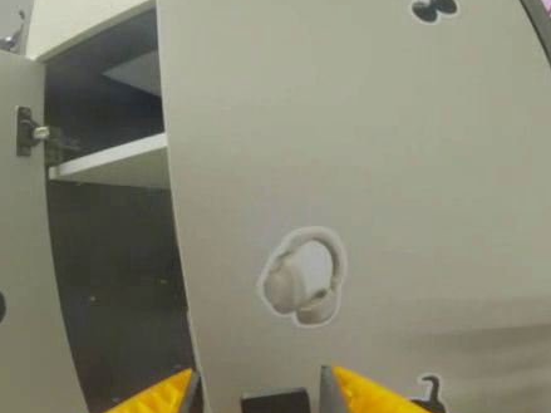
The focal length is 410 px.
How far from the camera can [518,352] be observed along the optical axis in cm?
19.9

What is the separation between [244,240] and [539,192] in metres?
0.178

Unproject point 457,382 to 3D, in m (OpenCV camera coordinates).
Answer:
(0.105, 0.113, 0.195)

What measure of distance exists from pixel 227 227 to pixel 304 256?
0.040 metres

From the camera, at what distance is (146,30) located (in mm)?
404

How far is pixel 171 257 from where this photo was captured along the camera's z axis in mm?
642

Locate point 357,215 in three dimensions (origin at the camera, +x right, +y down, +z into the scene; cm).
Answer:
(4.1, 0.5, 19.9)

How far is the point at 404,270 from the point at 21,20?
1.267m

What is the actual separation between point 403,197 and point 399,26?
0.115 m

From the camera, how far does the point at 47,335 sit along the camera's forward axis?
14.43 inches

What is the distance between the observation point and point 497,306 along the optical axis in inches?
7.91

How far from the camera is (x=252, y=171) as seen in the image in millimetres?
194

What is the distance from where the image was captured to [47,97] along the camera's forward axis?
41.4 cm

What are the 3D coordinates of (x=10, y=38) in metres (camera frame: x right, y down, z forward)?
(-0.737, -0.539, 0.870)

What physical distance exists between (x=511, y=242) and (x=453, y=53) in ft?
0.430

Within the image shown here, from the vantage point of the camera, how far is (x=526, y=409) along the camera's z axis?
19.4 centimetres

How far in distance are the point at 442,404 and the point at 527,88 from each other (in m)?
0.225

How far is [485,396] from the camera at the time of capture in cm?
19.5
